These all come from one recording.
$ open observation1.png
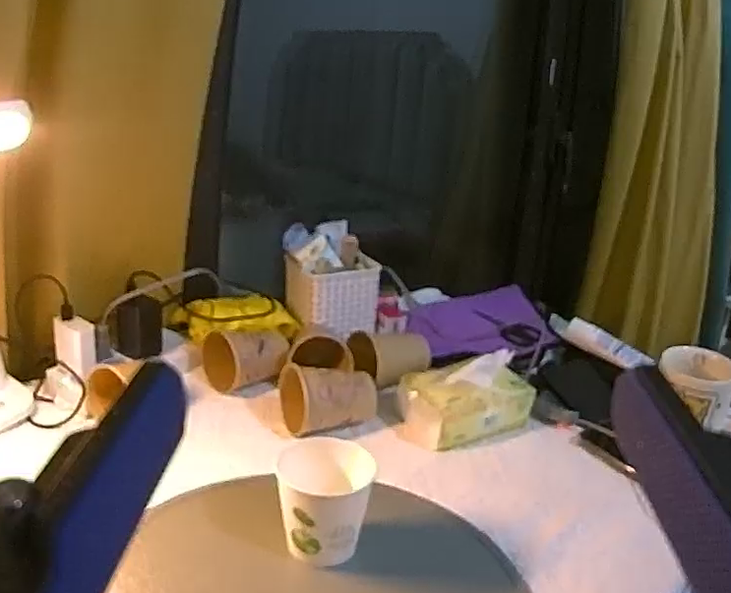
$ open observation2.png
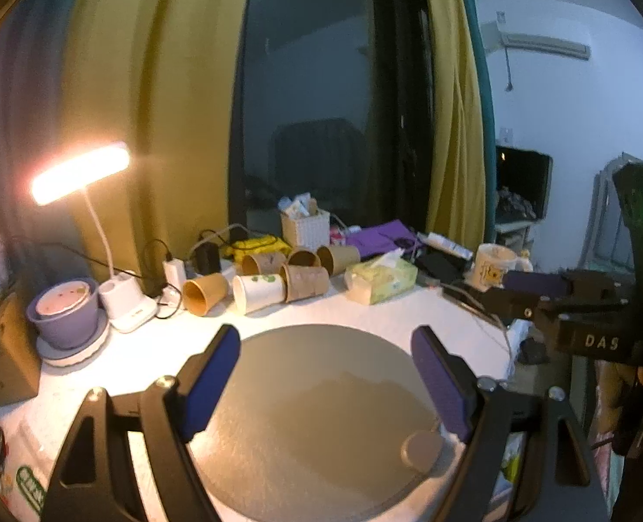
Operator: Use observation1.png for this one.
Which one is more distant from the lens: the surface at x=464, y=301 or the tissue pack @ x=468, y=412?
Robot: the surface at x=464, y=301
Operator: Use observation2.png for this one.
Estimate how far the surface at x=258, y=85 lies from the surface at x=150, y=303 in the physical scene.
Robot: about 62.0 centimetres
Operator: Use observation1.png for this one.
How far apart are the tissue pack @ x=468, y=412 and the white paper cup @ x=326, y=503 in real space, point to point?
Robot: about 23.7 centimetres
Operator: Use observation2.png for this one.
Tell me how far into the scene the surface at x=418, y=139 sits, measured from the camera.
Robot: about 106.3 centimetres
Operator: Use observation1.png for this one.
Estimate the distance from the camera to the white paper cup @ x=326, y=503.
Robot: about 39.2 centimetres
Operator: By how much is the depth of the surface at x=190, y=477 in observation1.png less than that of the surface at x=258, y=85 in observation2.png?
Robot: 10.4 centimetres
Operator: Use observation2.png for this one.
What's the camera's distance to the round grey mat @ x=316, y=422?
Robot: about 25.9 centimetres
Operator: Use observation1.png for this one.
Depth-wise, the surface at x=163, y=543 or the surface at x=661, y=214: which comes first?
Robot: the surface at x=163, y=543
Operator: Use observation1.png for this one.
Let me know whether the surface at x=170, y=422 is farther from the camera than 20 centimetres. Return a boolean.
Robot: false
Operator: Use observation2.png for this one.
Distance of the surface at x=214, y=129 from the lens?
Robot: about 46.4 centimetres
